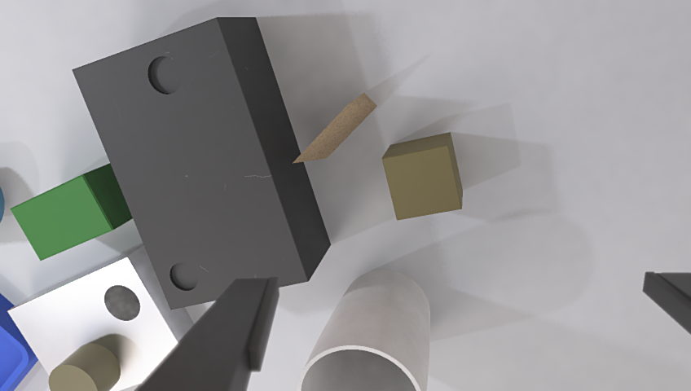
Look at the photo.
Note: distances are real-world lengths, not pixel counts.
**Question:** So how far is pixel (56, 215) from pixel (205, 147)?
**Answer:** 0.146 meters

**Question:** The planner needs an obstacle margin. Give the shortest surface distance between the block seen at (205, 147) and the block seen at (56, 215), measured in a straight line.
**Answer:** 0.026 meters

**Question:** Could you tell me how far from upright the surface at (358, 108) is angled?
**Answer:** 14°

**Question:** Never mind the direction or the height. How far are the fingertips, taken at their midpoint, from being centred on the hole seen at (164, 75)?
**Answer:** 0.199 meters

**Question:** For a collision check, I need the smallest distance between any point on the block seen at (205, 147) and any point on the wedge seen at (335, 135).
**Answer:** 0.012 meters

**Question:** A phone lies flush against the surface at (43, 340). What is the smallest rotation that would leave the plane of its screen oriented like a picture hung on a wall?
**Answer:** 90°

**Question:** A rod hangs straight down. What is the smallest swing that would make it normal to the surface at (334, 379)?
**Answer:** 88°

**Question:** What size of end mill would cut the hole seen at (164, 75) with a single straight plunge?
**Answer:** 0.025 meters

